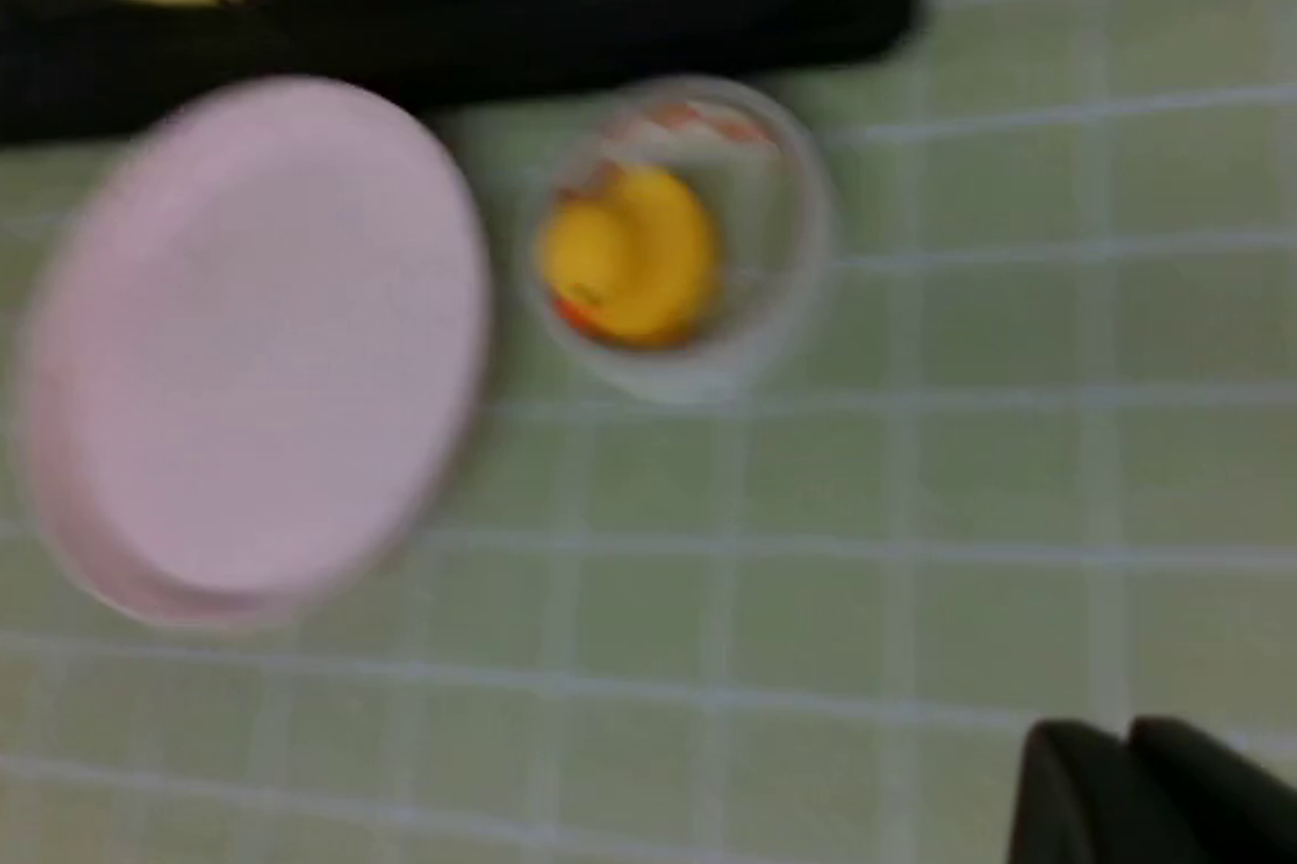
### If this photo were flipped left to right, which half would the pink plate near (256, 335) appear in, right or left?
right

### Holding which one near the lens would still let the robot see more of the scene, the pink plate near (256, 335) or the yellow duck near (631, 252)?
the yellow duck

